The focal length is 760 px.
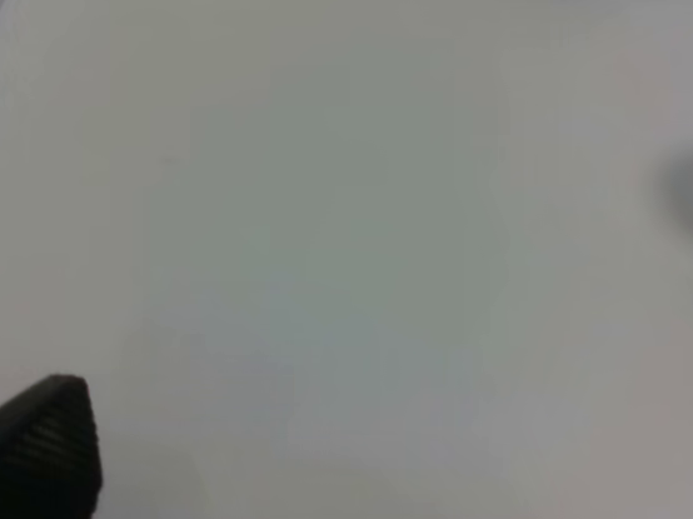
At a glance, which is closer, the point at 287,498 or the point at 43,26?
the point at 287,498

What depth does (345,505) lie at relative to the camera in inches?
13.42

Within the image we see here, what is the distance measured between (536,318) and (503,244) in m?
0.046

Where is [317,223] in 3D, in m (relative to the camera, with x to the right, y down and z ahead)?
(-0.016, -0.020, 0.419)

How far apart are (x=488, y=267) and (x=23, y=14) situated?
0.351m

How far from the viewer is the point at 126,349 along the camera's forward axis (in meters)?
0.381

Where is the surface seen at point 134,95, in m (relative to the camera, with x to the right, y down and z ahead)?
(-0.130, -0.101, 0.468)

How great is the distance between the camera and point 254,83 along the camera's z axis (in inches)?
18.61

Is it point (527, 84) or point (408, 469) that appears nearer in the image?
point (408, 469)

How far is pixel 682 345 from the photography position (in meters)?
0.381

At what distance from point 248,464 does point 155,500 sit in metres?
0.043

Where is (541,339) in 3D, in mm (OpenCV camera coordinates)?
(97, 40, 382)

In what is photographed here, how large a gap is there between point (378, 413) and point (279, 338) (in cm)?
6.3

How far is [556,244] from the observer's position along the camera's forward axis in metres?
0.411

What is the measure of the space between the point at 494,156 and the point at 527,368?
132mm

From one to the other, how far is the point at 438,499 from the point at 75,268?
21.9 centimetres

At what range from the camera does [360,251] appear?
0.409 meters

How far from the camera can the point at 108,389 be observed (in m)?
0.371

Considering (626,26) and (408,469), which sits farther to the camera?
(626,26)

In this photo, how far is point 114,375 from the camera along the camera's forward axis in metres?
0.374

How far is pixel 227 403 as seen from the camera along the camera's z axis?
36.5cm
